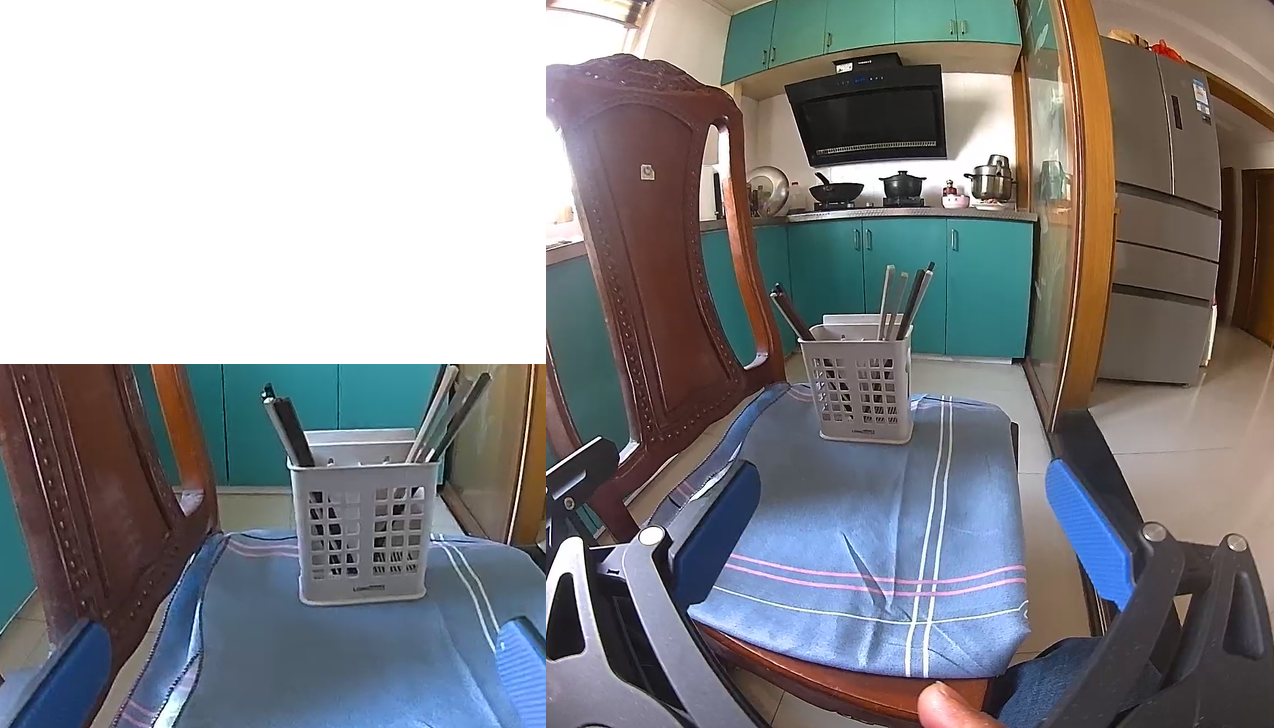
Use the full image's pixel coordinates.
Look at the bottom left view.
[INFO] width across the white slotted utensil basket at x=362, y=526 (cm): 13.3
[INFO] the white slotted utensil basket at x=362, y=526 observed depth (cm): 45.5
